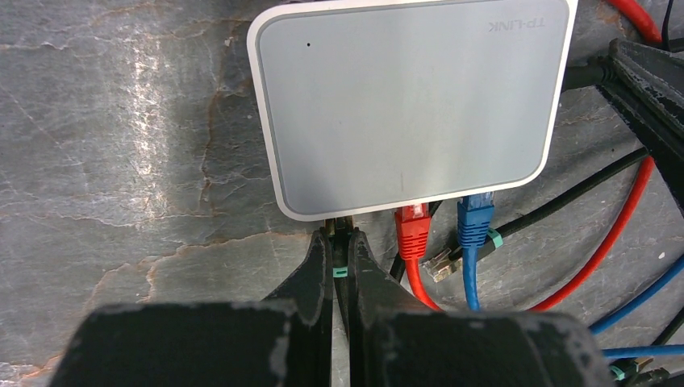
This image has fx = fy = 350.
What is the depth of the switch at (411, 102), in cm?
11.8
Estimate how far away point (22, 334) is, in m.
0.134
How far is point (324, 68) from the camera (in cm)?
10.4
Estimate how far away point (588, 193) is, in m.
0.216
